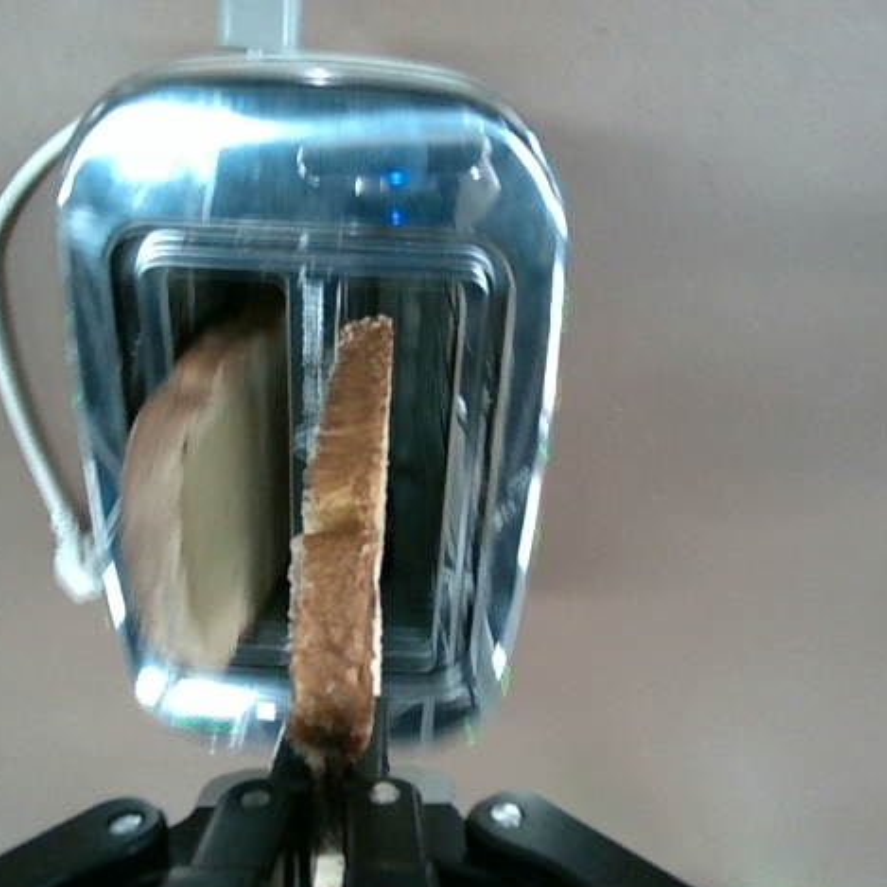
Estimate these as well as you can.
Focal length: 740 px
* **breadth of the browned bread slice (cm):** 1.7
